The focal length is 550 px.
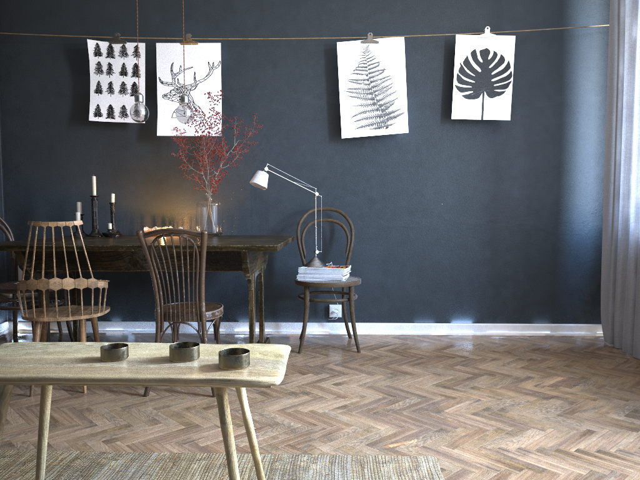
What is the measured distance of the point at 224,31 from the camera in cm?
394

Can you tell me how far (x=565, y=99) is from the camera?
3.89 metres

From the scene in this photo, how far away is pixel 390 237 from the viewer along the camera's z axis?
4.00 meters

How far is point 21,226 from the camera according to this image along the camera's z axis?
4.09 meters

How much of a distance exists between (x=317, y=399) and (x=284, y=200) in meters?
1.76

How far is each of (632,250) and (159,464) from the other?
9.71ft

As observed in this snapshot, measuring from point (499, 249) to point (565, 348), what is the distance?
31.9 inches

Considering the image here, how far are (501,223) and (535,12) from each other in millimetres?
1479

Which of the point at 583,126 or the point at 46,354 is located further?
the point at 583,126

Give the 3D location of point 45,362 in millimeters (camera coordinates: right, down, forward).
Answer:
(-638, 264, 1291)

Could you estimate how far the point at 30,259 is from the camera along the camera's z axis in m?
3.05

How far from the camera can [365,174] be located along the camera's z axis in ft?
13.0

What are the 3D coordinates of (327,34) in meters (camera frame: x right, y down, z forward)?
(0.06, -1.52, 3.92)

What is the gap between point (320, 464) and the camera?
6.43ft

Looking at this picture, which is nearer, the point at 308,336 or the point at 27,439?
the point at 27,439

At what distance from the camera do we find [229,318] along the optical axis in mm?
4086

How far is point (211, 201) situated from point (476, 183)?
1.87 m

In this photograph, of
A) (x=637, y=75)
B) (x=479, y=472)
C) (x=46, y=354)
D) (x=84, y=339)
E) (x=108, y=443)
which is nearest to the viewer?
(x=46, y=354)

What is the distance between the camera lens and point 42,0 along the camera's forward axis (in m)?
3.97

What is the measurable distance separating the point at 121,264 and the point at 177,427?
1132mm

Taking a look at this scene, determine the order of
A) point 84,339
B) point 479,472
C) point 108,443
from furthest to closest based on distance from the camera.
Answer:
1. point 84,339
2. point 108,443
3. point 479,472

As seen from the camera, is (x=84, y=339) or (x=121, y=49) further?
(x=121, y=49)

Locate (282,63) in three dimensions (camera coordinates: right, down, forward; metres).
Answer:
(-0.27, -1.32, 3.94)
